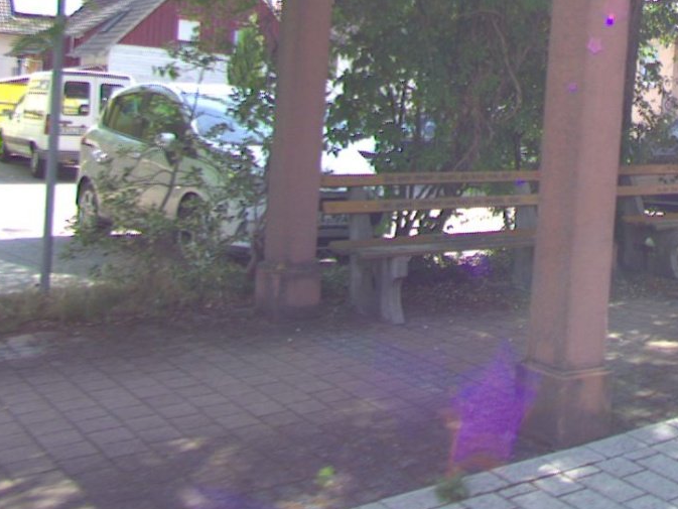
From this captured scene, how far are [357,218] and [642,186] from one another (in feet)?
21.2

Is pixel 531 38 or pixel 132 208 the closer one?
pixel 132 208

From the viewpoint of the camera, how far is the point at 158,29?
20.5 feet

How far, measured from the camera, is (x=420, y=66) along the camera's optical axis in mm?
6699

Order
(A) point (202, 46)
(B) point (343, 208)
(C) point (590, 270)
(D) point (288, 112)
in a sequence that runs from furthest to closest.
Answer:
(B) point (343, 208)
(C) point (590, 270)
(D) point (288, 112)
(A) point (202, 46)

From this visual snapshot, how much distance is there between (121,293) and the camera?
22.0 feet

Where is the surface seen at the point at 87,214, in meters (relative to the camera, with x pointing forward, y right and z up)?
(6.56, -1.49, 0.26)

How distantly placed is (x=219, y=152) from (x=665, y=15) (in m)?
4.69

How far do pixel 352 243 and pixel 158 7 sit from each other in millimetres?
5269

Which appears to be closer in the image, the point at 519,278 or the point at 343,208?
the point at 519,278

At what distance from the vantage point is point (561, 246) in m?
8.17

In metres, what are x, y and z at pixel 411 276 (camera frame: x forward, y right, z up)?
(7.50, 0.55, -0.16)

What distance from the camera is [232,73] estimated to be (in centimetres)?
661

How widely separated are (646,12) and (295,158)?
3500 millimetres

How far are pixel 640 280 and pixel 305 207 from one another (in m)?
2.75

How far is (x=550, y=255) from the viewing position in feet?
26.8

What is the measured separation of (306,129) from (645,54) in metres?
4.23

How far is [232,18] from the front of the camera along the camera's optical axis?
656cm

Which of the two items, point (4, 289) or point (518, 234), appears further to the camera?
point (518, 234)

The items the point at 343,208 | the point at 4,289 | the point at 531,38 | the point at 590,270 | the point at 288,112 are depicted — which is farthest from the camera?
the point at 343,208

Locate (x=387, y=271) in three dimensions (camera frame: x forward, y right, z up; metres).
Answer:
(8.72, 0.44, -0.14)

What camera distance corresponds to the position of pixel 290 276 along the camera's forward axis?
5.99 metres

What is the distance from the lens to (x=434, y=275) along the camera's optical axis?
7.52 meters
